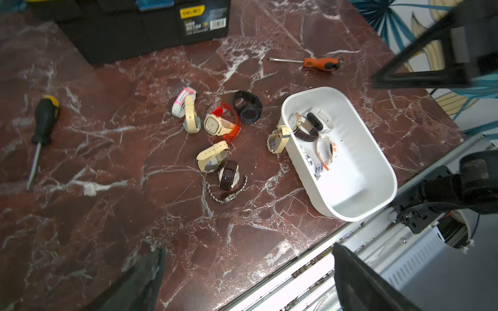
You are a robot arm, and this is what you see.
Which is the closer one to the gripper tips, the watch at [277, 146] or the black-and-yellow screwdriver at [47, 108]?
Go with the watch.
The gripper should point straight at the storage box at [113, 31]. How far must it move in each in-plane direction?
260 mm to the left and 135 mm up in the tool frame.
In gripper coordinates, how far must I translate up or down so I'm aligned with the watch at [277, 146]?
The up/down offset of the watch at [277, 146] from the tool axis, in the gripper's frame, is 52 mm down.
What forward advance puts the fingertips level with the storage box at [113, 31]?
Approx. 337 mm.
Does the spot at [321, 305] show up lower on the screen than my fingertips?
Yes.
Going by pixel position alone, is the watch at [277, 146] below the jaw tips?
No.
